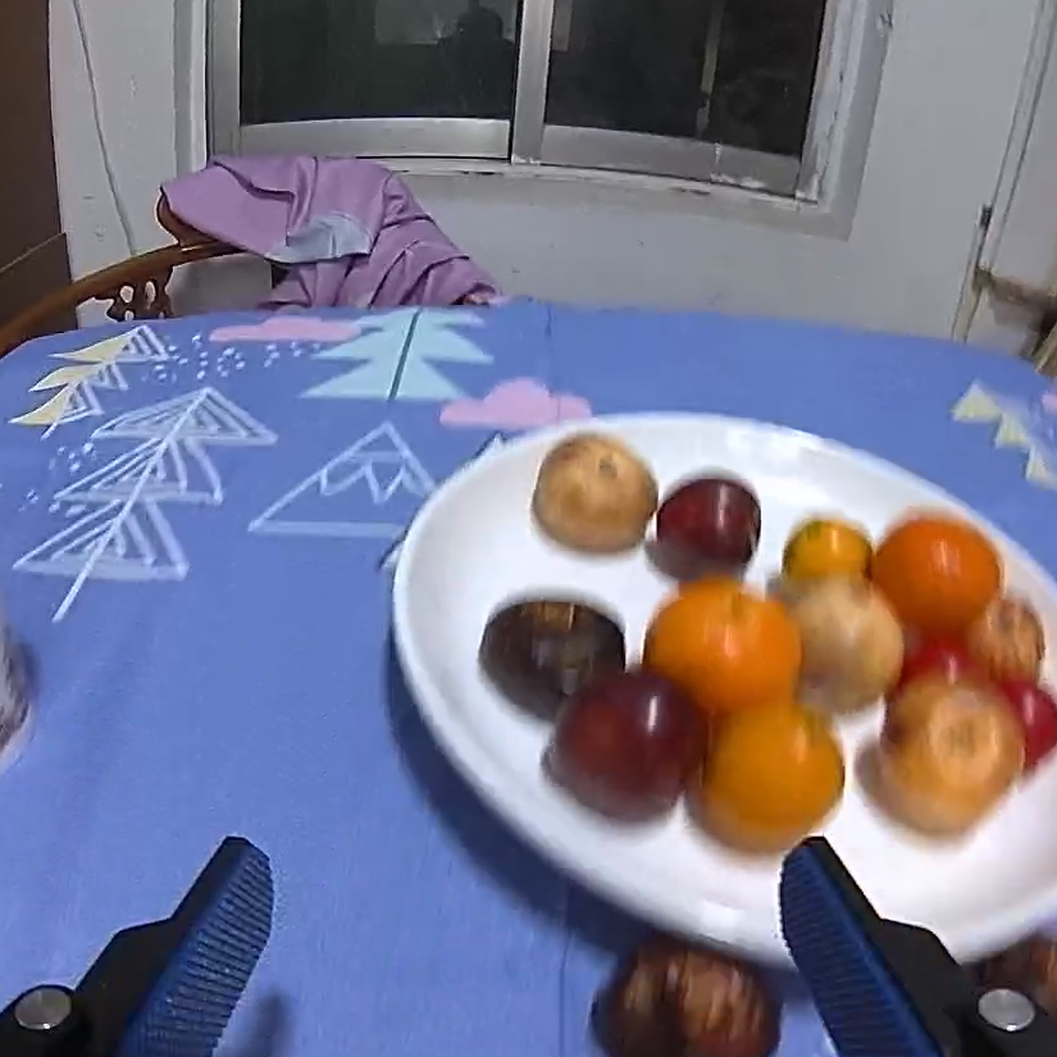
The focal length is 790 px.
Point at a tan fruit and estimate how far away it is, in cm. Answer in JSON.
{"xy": [593, 492], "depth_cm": 28.8}
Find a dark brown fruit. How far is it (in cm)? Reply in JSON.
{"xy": [687, 1015], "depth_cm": 15.8}
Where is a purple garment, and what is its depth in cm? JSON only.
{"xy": [329, 240], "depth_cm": 88.6}
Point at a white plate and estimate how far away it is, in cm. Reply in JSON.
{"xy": [1021, 866], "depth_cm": 19.1}
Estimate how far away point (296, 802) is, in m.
0.216
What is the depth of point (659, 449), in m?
0.330
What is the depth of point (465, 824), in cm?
21.6
